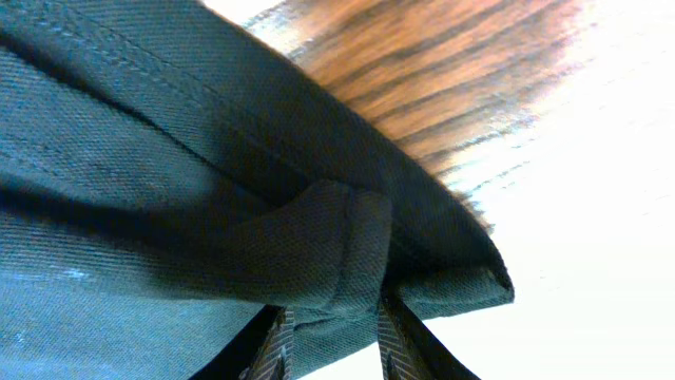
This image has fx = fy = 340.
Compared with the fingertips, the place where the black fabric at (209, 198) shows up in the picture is higher.
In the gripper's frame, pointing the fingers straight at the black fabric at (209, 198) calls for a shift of 3.2 centimeters to the left and 3.2 centimeters up.
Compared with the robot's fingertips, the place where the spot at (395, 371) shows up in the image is lower.
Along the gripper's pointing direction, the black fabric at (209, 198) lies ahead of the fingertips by 0.7 centimeters.
